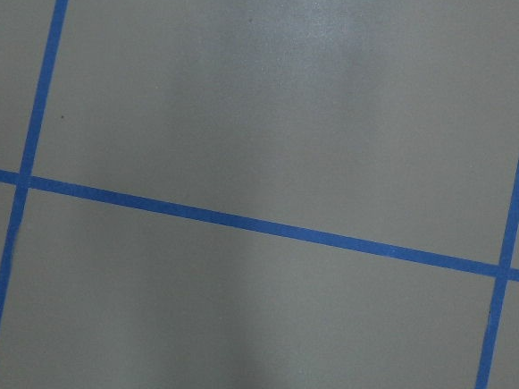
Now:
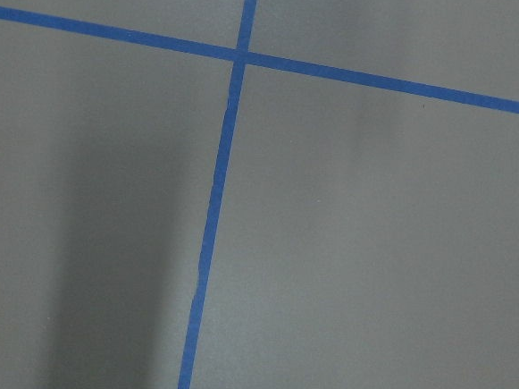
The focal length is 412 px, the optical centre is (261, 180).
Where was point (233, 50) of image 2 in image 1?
[493, 265]
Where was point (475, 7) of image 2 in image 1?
out of view
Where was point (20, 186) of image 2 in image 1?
out of view
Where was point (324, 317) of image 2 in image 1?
out of view
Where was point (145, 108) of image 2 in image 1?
[404, 322]
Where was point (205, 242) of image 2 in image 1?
out of view
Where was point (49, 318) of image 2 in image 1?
out of view
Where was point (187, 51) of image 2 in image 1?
[447, 265]
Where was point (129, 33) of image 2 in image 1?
[390, 247]
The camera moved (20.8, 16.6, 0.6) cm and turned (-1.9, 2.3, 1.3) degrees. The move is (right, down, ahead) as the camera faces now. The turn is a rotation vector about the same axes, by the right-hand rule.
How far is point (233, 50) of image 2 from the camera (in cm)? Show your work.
In image 1: (493, 265)
Lens distortion: small
Corrected for the turn = (493, 265) rotated by (1.9, -2.3, -1.3) degrees = (472, 244)
Parallax in x = 472 − 233 = 239 px
Pixels from centre = 472 − 261 = 211 px
Depth = (focal length × move right − pixels from centre × move ahead) ÷ parallax = (412 × 20.8 − 211 × 0.6) ÷ 239 = (8569.6 − 126.6) ÷ 239 = 8443 ÷ 239 = 35.3 cm
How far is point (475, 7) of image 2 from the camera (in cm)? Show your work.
In image 1: out of view, so can't triangulate
Depth by eye ≈ 36.3 cm
